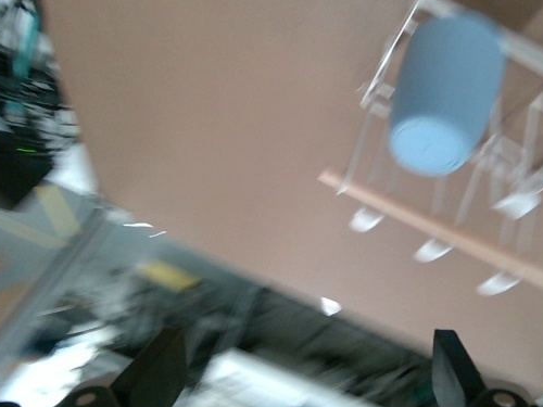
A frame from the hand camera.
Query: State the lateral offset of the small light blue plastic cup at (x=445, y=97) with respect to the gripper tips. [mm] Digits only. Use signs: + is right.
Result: 79
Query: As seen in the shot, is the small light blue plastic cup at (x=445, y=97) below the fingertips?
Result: no
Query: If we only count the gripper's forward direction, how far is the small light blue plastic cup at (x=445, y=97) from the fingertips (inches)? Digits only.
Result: 4.3
